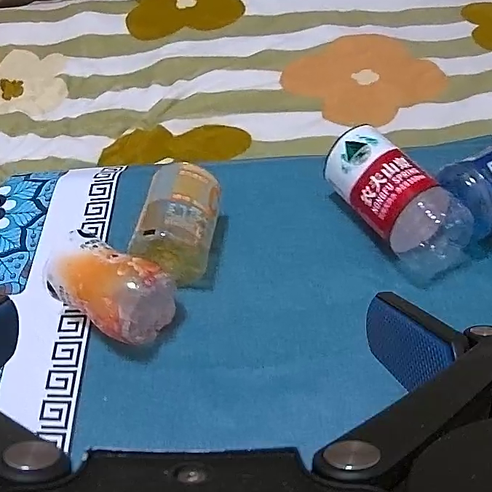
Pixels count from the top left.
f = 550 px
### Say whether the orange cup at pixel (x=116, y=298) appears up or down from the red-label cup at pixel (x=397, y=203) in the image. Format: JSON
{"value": "down"}

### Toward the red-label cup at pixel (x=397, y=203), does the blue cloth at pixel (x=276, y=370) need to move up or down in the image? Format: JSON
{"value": "up"}

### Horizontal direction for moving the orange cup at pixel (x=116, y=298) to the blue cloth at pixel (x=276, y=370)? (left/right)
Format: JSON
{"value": "right"}

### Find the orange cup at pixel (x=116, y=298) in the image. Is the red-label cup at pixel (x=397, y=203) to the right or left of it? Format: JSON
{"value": "right"}

